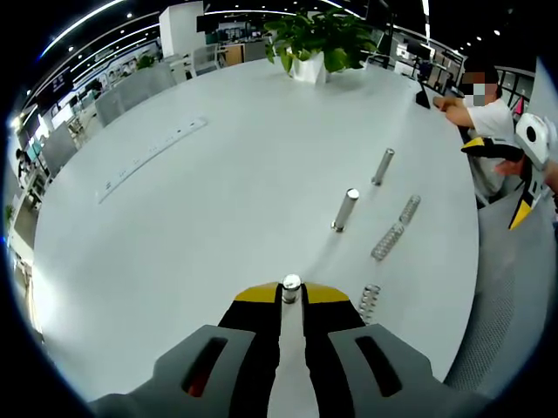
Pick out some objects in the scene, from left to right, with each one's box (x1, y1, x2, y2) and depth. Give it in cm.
1. gray office chair: [192, 44, 221, 77], 202.5 cm
2. metal spring: [358, 285, 381, 325], 14.7 cm
3. metal spring: [371, 223, 405, 261], 18.0 cm

